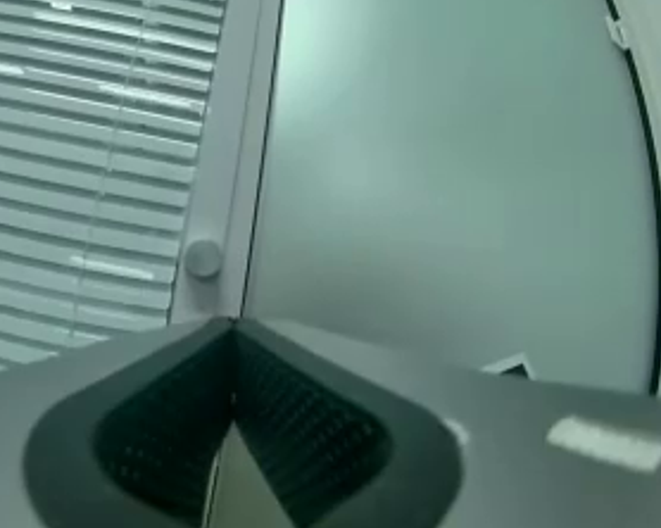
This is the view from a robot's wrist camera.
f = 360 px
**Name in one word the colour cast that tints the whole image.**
Green

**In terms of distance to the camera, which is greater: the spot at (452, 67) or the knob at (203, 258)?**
The spot at (452, 67)

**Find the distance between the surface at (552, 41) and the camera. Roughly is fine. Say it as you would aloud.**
Five hundred one millimetres

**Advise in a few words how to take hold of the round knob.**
Grip it gently around its sides.

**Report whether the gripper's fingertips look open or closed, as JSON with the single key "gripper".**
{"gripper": "closed"}

